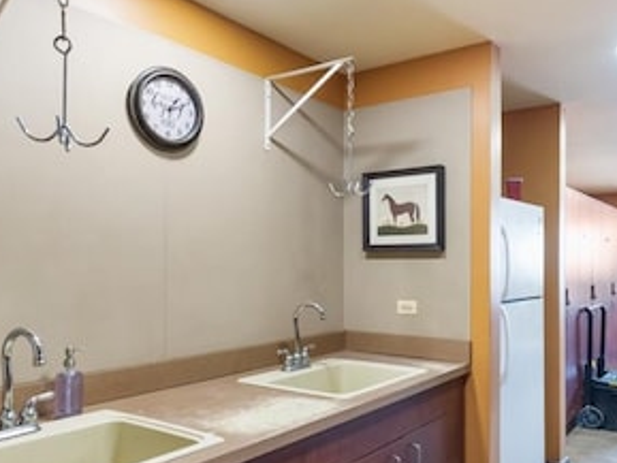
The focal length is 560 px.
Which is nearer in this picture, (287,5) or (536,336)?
(287,5)

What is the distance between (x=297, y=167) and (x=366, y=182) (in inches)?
16.1

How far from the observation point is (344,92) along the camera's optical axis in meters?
3.11

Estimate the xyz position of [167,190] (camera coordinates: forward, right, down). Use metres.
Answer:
(2.27, -0.53, -0.15)

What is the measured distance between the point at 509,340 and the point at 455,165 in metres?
0.96

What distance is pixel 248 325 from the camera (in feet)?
8.32

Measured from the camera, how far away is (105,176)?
2.07 m

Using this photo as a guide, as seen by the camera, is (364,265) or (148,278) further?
(364,265)

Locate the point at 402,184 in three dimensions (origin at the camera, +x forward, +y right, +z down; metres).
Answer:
(2.85, 0.51, -0.24)

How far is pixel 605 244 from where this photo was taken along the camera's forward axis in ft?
17.6

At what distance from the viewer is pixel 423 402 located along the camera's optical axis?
2.29m

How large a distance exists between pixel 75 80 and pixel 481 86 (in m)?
1.73

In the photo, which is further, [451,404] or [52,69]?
[451,404]

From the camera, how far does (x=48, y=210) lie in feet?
6.30

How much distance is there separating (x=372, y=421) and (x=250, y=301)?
2.74ft

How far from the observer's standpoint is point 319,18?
2.51 meters

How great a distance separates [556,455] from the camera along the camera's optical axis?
3405mm

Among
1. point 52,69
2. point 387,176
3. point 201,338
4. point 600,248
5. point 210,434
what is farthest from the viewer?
point 600,248

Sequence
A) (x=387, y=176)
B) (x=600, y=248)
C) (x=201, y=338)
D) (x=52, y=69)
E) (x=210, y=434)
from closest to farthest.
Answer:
1. (x=210, y=434)
2. (x=52, y=69)
3. (x=201, y=338)
4. (x=387, y=176)
5. (x=600, y=248)

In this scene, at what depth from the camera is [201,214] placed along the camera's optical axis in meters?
2.39

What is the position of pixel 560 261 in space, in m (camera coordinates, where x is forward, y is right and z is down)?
(3.43, 1.65, 0.20)

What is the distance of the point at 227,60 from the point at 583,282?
3682mm

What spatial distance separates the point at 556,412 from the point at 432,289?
4.93ft
